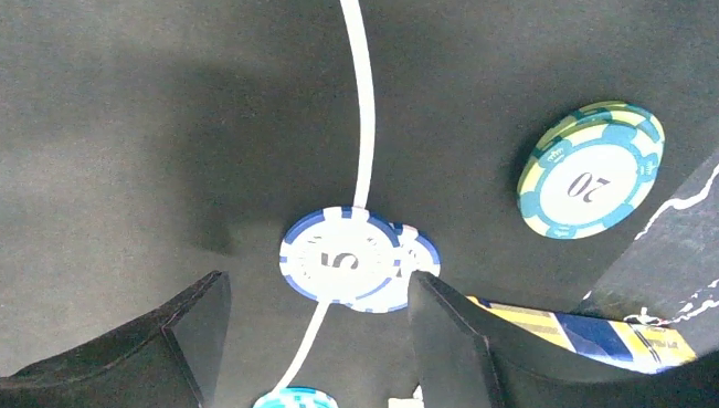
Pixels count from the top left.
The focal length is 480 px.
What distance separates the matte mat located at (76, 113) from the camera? 12.5 cm.
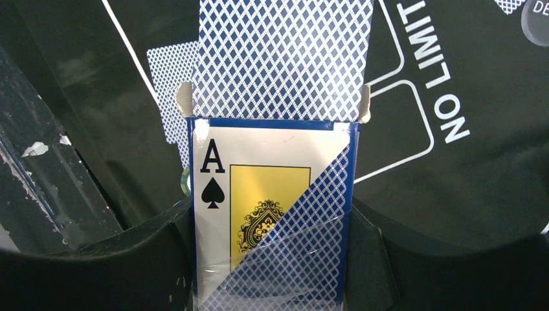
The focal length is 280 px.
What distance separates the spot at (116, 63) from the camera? 25.9 cm.
